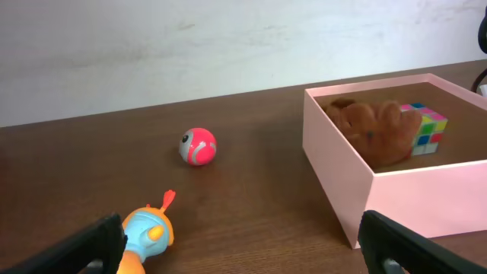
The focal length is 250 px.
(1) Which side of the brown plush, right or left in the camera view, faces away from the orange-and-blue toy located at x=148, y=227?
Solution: Right.
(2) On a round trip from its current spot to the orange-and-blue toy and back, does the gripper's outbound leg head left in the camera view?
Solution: Yes.
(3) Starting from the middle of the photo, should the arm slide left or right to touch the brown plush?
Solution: Right.
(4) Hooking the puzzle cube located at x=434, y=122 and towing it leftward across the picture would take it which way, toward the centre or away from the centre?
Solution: Toward the centre.
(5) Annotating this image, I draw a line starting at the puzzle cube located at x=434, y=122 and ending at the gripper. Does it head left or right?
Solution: Left.
